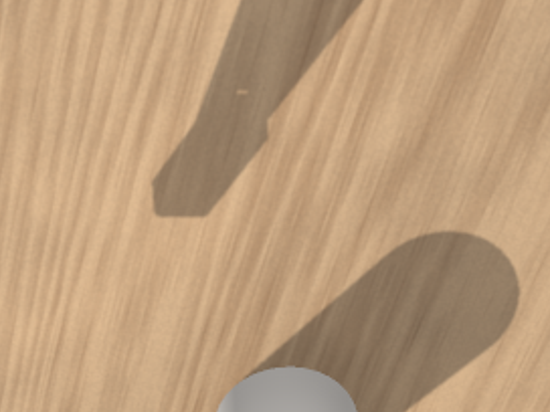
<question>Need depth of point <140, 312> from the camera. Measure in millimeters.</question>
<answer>roughly 216 mm</answer>
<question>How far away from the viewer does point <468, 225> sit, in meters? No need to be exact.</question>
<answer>roughly 0.21 m</answer>
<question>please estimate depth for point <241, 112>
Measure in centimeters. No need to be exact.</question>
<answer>roughly 20 cm</answer>
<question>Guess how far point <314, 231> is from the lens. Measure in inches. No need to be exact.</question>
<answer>roughly 8 in</answer>
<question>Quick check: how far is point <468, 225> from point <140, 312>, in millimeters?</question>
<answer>roughly 64 mm</answer>
